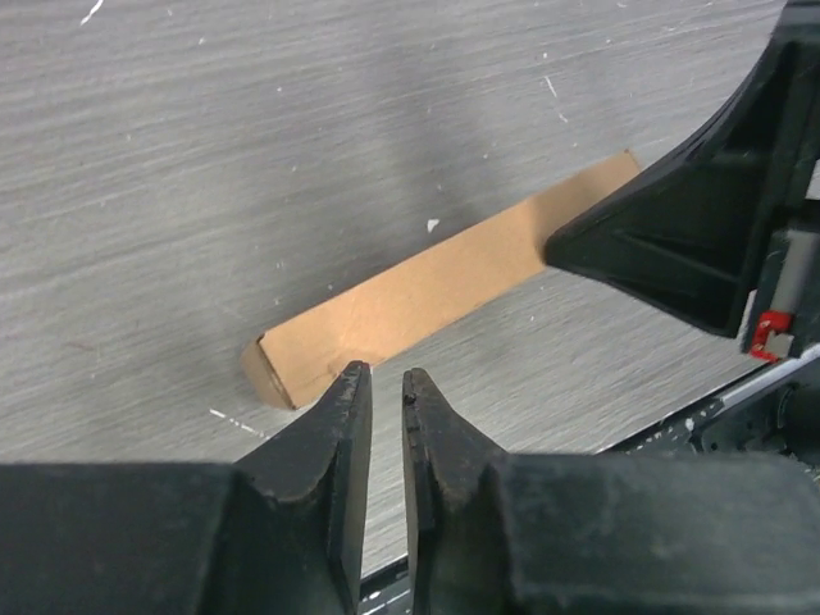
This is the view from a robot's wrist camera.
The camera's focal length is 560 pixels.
the cardboard @ x=387, y=313 camera depth: 21.5 cm
